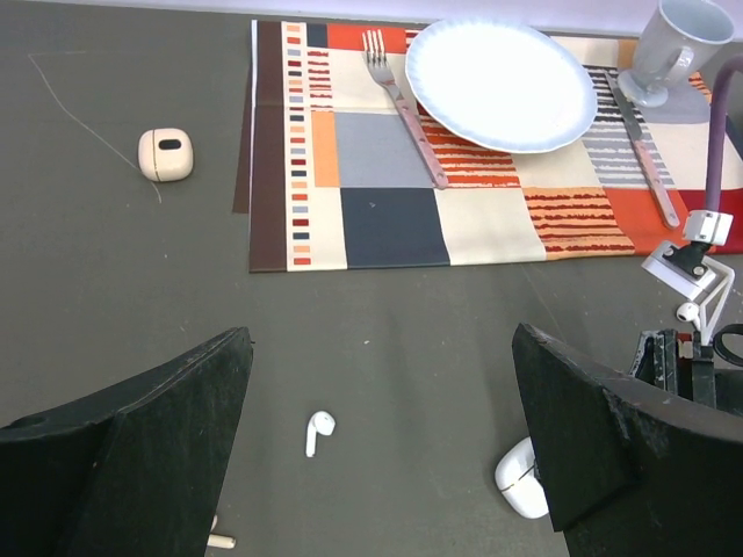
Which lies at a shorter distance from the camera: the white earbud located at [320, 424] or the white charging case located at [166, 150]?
It looks like the white earbud is nearer.
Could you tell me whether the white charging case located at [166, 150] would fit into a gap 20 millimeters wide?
No
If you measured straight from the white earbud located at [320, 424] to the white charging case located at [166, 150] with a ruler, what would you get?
I get 273 millimeters.
